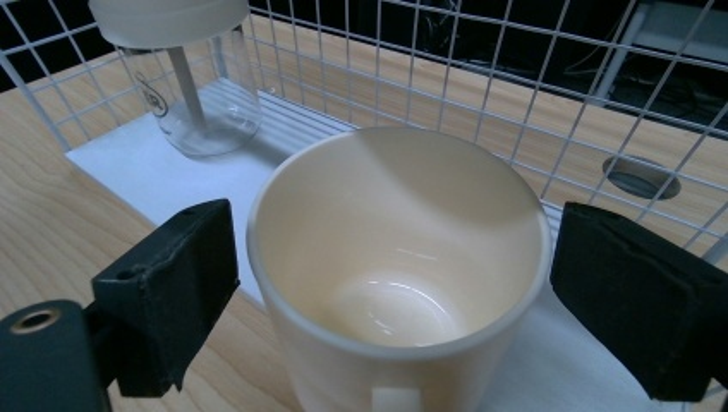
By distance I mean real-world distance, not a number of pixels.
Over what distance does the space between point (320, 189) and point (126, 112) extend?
0.315 meters

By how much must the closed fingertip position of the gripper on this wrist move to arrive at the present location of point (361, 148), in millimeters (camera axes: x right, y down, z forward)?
(-9, -26, 12)

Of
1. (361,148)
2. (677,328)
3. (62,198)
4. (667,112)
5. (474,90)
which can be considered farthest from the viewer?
(667,112)

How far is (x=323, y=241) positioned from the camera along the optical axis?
14.1 cm

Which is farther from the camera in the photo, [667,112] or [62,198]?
[667,112]

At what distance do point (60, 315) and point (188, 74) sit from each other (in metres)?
0.191

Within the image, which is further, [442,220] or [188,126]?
[188,126]

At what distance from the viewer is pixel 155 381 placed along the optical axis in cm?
6.6

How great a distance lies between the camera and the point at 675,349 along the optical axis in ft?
0.209

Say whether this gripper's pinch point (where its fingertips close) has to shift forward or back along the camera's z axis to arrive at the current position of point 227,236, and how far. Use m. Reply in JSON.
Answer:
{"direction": "back", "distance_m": 0.023}

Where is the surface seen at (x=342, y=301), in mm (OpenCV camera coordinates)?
(-9, 41, 161)

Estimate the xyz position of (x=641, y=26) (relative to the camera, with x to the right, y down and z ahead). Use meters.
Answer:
(0.991, -0.639, 1.321)

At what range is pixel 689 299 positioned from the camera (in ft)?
0.200

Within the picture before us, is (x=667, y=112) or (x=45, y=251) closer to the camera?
(x=45, y=251)

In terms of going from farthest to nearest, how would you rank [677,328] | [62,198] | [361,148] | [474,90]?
[474,90]
[62,198]
[361,148]
[677,328]

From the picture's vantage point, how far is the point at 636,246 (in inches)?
2.83

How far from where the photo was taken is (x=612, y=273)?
7.6 cm

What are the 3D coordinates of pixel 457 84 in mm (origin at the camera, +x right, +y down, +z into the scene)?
(93, -119, 368)

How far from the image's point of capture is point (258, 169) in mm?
259

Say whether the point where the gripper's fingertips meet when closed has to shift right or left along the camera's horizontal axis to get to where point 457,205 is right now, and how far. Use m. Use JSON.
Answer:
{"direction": "right", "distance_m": 0.024}

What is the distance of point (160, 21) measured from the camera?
0.621ft

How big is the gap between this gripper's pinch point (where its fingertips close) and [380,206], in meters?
0.033

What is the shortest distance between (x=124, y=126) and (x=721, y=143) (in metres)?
0.485

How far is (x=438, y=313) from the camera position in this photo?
0.155 meters

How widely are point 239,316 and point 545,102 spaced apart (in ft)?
1.041

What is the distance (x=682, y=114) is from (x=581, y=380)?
5.915ft

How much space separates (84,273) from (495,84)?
369 millimetres
